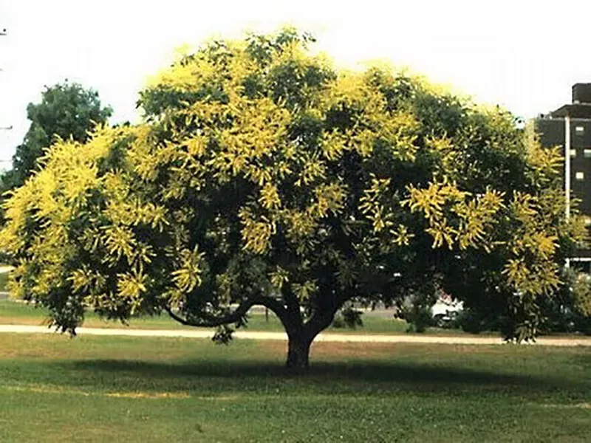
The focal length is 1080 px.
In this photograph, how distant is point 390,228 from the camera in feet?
56.9

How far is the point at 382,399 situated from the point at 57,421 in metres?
5.29

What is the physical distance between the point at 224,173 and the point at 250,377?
4030 millimetres

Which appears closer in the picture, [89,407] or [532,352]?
[89,407]

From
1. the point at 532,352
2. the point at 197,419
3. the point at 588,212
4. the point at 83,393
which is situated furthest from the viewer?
the point at 588,212

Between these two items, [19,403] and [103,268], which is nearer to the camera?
[19,403]

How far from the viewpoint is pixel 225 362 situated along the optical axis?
74.3 ft

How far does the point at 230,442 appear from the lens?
1054cm

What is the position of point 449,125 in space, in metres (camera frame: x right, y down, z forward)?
(2.65, -1.66, 18.56)

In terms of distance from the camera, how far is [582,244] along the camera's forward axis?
809 inches

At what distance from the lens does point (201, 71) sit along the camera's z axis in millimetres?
18609

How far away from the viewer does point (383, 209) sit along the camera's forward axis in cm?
1744

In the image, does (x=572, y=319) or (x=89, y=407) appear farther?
(x=572, y=319)

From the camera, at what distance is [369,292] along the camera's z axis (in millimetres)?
19250

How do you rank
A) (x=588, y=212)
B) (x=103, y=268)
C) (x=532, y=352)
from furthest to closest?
1. (x=588, y=212)
2. (x=532, y=352)
3. (x=103, y=268)

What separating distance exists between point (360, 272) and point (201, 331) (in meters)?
16.7

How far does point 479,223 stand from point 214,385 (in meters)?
5.06

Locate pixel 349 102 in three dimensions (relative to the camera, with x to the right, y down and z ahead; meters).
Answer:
(0.90, -2.01, 18.14)

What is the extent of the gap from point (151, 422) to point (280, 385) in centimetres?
618

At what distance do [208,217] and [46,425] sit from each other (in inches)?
285

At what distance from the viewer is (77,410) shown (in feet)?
42.3

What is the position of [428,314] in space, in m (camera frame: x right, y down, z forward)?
(4.67, 3.25, 37.72)

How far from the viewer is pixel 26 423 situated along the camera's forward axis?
11672mm
